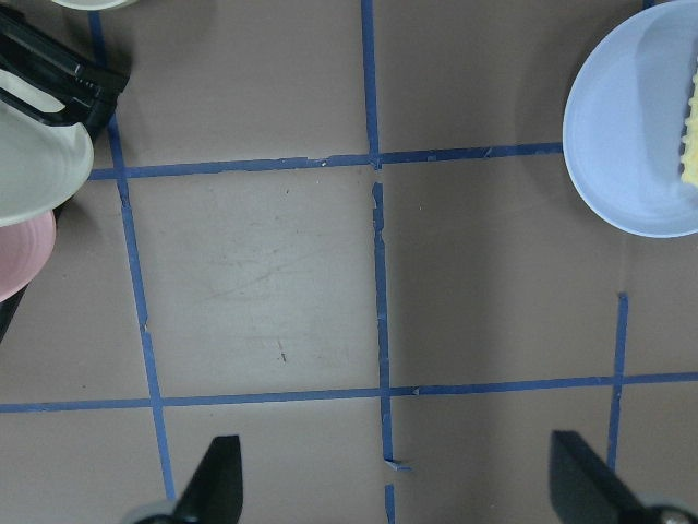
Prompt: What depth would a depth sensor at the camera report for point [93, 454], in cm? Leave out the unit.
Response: 55.2

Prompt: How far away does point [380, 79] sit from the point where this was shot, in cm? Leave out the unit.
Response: 45.5

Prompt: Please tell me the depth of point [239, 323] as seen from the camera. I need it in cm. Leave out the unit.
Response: 51.4

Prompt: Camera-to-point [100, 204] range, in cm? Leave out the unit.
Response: 48.5

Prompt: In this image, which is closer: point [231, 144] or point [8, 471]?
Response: point [231, 144]

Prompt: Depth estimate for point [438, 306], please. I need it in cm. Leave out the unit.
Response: 50.7

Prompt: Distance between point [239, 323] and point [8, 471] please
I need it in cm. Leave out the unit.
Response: 31.9

